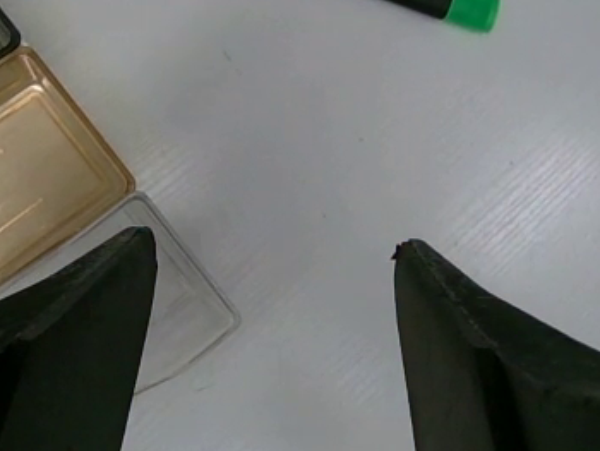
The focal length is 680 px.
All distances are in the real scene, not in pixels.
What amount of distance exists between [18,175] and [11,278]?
53 mm

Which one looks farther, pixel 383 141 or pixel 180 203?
pixel 383 141

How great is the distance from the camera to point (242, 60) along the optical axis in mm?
375

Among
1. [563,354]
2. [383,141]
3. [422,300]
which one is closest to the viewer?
[563,354]

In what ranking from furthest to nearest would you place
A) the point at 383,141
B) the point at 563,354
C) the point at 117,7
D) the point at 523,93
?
1. the point at 523,93
2. the point at 383,141
3. the point at 117,7
4. the point at 563,354

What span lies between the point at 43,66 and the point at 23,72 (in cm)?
1.9

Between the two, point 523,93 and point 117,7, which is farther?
point 523,93

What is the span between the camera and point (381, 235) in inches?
15.85

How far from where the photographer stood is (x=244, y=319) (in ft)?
1.251

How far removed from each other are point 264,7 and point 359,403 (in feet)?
0.775

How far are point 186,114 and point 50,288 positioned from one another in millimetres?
270

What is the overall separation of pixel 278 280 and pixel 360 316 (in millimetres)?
55

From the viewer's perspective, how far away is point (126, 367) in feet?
0.433

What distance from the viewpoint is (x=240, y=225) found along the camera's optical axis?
1.243ft

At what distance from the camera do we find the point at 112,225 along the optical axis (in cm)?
35.8

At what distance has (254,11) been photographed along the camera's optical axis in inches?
14.78

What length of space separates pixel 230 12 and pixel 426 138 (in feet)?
0.454

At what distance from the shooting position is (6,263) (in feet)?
1.131

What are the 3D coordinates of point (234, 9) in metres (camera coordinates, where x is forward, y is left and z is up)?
(0.372, 0.037, 0.122)

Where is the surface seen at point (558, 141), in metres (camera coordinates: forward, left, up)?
(0.435, -0.168, 0.055)

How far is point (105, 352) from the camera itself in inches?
4.63

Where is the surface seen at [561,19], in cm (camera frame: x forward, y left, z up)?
(43.3, -17.2, 13.5)

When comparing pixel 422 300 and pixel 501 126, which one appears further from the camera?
pixel 501 126
